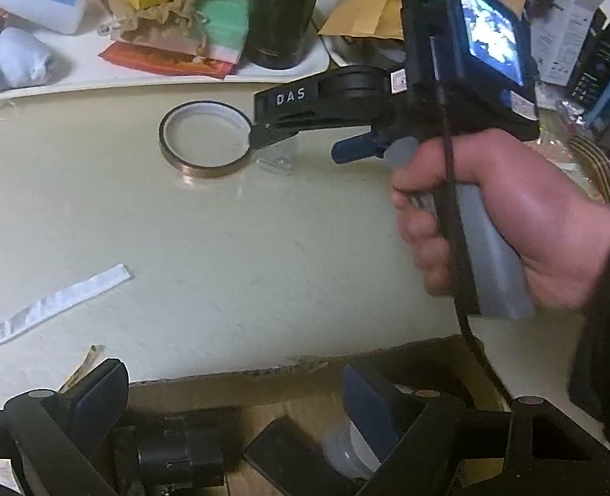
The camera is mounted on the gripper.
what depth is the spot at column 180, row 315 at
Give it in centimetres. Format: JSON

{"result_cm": 32.2}

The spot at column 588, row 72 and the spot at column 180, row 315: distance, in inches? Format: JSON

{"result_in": 25.1}

